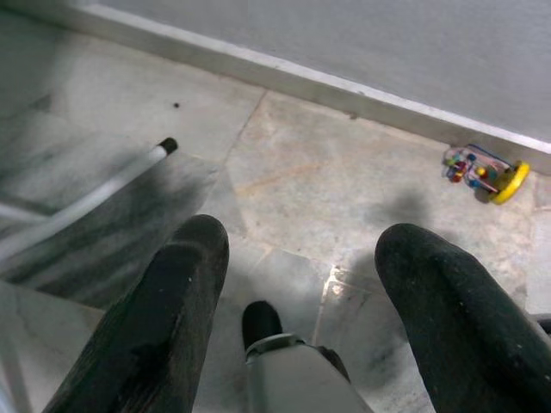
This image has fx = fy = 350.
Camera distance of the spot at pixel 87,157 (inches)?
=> ~26.1 inches
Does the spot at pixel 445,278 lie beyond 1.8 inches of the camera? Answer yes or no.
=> Yes
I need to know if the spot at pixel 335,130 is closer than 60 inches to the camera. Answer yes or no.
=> Yes
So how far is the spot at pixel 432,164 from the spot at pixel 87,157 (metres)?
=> ~0.659 metres
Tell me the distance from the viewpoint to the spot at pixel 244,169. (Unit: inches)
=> ~26.1 inches
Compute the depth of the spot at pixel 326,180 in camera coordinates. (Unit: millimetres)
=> ~666 millimetres
